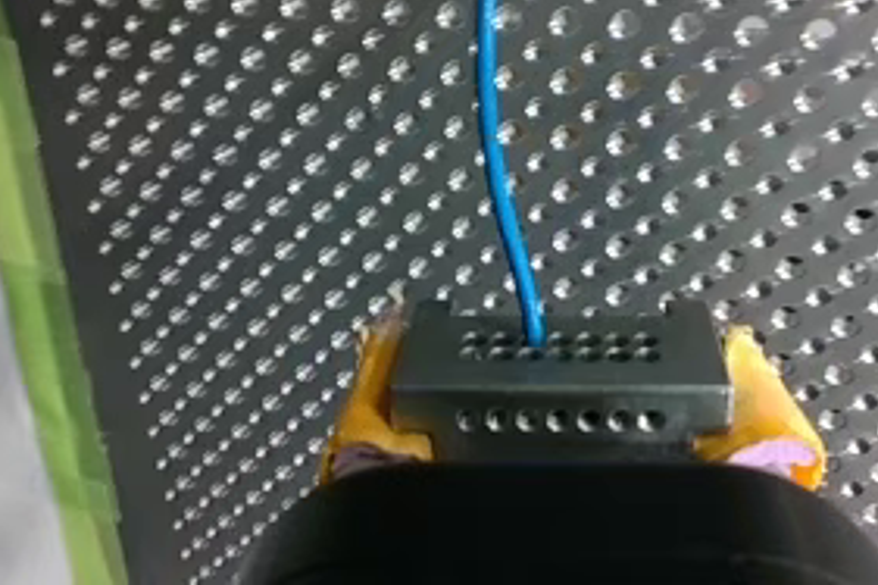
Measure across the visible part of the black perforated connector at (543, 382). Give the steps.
Real size ≈ 4.1 cm
Edge pixels: (389, 380), (729, 385)
Apparent size = √((729 - 389)² + (385 - 380)²) = 340 px
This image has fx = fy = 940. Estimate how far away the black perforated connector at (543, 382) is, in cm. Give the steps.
Depth = focal length × real size / apparent size = 940 × 4.1 / 340 = 11.3 cm
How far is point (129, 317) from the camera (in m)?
0.431
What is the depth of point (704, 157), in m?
0.313
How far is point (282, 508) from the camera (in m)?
0.459
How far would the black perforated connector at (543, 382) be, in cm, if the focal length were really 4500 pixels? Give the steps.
Depth = focal length × real size / apparent size = 4500 × 4.1 / 340 = 54.3 cm
